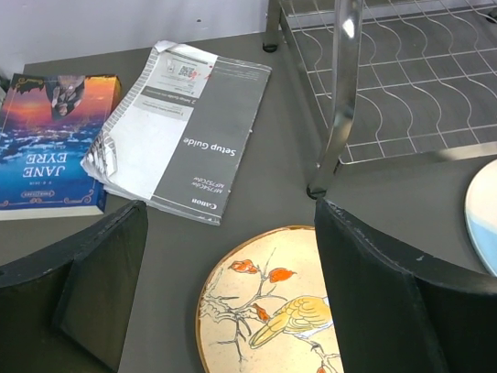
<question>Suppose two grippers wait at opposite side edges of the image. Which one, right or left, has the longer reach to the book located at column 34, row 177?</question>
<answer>right</answer>
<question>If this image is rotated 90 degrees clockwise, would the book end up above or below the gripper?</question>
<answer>above</answer>
